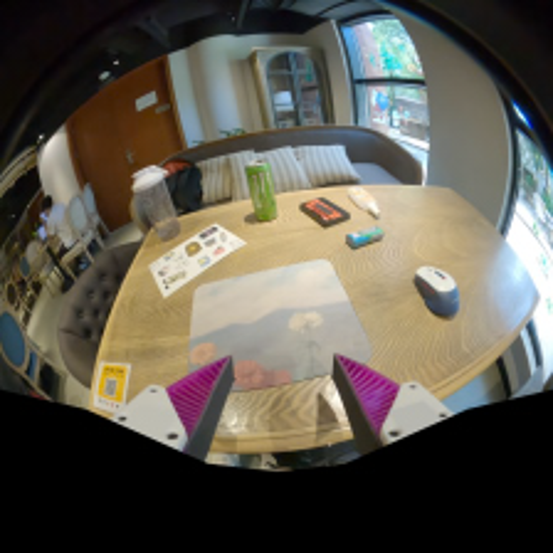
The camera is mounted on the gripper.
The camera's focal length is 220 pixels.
Query: Locate a green bottle and estimate the distance from the camera (centimetres). Answer "NOT_FOUND" if you can't see it.
Result: (260,191), 47.2cm
Query: How far into the scene is the white jug, counting from the camera? Use centimetres. Answer "NOT_FOUND" if you can't see it.
Result: 46.1cm
Query: Which is the closer of the two, the point at (99,250) or the point at (240,238)?
Result: The point at (240,238)
Query: Any pale translucent mouse mat in view?
Result: Yes
Query: Using depth, how far is the point at (336,141) from the point at (366,361)? Use centimetres.
Result: 151.4cm
